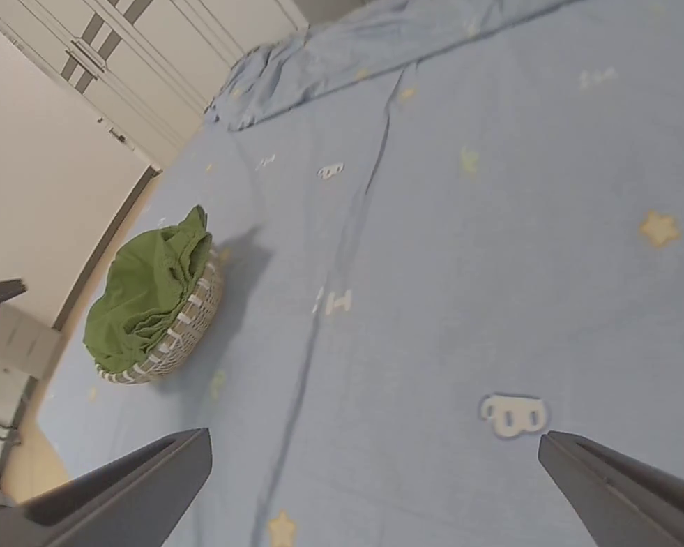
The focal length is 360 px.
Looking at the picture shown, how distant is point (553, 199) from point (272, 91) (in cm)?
81.9

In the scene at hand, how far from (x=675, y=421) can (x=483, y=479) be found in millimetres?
142

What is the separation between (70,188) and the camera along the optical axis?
8.875 feet

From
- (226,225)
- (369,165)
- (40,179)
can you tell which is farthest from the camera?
(40,179)

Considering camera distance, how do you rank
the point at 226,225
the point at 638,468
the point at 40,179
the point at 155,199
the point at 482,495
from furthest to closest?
the point at 40,179
the point at 155,199
the point at 226,225
the point at 482,495
the point at 638,468

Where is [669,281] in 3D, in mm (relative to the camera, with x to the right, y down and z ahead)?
(253, 8, 216)

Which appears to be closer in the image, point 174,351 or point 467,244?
point 467,244

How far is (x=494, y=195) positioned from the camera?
14.11 inches

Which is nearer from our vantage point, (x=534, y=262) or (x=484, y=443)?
(x=484, y=443)

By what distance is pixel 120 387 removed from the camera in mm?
599

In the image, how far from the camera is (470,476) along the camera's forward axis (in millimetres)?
238

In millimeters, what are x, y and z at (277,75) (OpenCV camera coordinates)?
(-186, -545, 921)

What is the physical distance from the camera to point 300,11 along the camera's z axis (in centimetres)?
112.1

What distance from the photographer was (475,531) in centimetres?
21.5

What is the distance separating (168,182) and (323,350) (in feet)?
3.293

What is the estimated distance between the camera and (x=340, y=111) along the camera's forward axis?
671mm

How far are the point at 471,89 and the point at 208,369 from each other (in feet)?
1.802

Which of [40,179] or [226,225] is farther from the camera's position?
[40,179]

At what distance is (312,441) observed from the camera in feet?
1.088

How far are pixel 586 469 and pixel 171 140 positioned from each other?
242.6 centimetres

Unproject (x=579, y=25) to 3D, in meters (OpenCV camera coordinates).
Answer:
(0.362, -0.385, 0.418)

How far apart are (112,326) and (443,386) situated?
477 millimetres

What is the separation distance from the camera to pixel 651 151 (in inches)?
10.60
